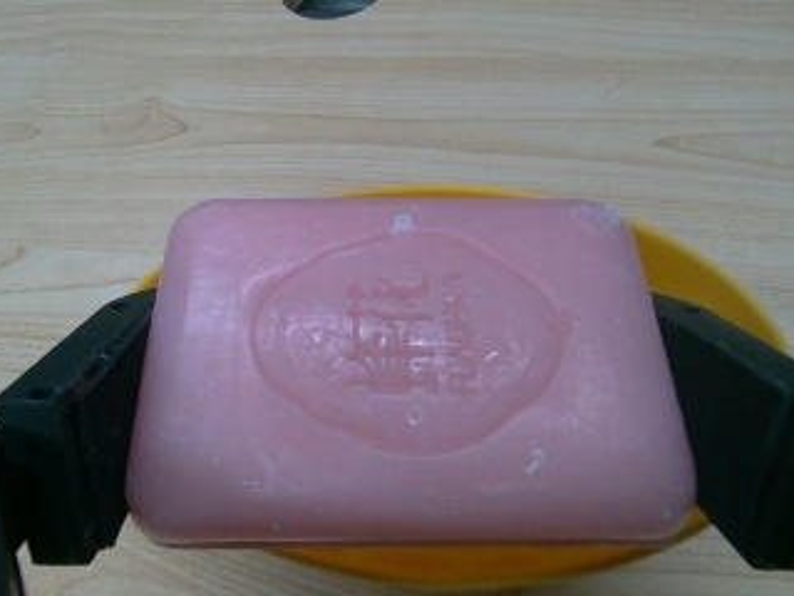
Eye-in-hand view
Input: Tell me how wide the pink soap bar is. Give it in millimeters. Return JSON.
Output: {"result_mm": 48}
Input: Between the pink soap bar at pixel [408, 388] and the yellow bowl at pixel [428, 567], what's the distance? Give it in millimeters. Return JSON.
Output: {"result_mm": 35}
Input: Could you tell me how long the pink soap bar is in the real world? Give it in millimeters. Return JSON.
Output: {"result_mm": 72}
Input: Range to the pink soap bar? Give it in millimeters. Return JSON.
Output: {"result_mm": 70}
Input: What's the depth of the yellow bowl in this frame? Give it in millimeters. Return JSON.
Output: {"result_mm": 86}
